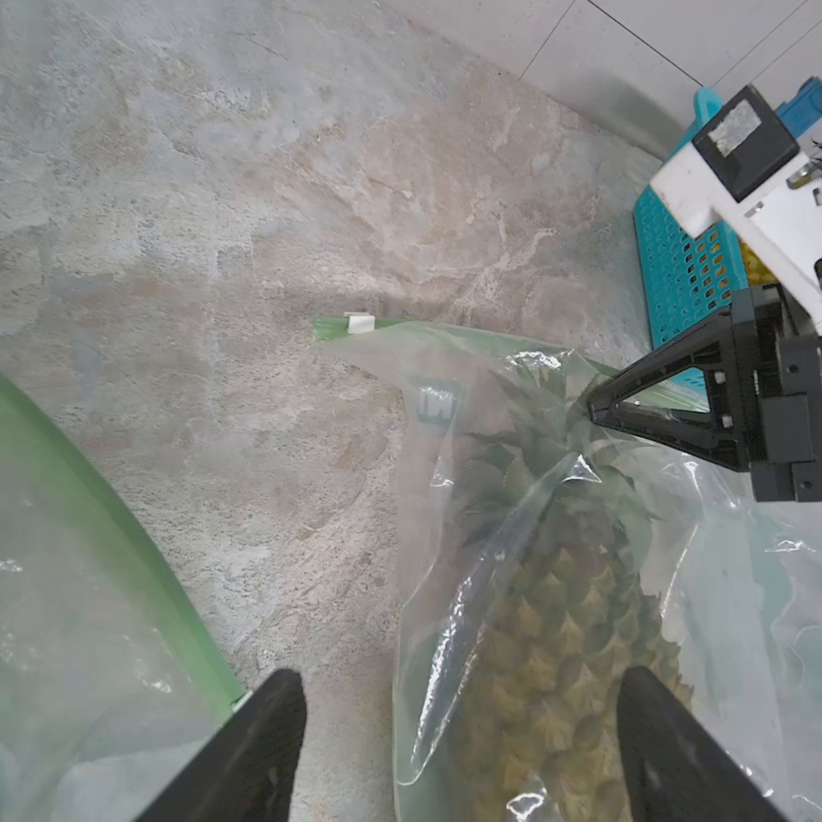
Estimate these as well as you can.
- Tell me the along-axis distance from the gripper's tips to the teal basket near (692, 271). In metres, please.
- About 0.353 m.
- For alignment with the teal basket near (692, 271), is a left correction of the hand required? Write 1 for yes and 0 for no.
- 0
